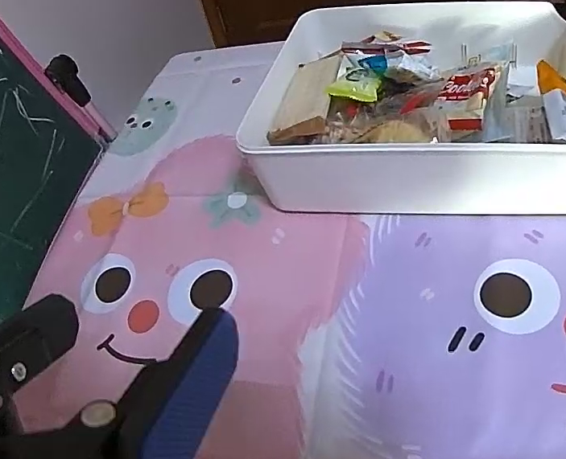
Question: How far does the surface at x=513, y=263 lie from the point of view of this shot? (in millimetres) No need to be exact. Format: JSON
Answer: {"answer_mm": 357}

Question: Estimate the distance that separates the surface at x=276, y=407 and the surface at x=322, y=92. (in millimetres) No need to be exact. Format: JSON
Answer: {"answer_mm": 284}

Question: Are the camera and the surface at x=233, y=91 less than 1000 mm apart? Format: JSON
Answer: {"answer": true}

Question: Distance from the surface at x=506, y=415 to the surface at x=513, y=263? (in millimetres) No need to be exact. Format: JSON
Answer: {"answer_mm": 127}

